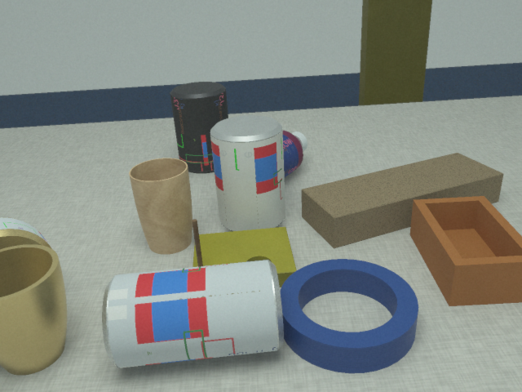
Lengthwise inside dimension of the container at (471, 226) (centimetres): 9
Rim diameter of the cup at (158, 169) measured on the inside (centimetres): 5
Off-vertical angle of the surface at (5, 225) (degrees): 70
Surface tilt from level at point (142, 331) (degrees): 66
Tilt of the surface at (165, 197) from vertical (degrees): 1
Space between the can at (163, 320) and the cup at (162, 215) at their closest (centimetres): 10
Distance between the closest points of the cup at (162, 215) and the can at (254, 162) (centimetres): 3
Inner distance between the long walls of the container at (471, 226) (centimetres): 5
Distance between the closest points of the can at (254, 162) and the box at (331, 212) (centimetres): 2
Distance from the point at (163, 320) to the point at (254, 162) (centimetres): 20
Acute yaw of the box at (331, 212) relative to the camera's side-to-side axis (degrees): 22
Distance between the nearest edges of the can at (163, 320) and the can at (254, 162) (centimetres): 12
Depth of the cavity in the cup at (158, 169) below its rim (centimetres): 8
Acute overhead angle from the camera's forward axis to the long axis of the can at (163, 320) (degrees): 86
